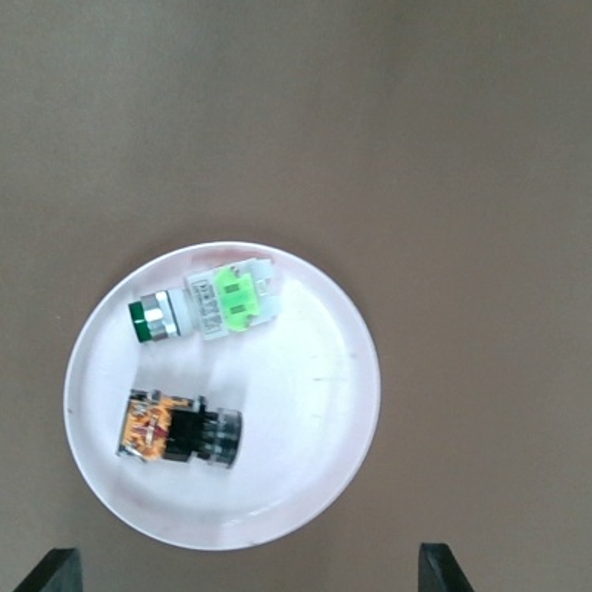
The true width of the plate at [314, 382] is 18.6 cm.
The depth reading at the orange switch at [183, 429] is 31.6 cm.
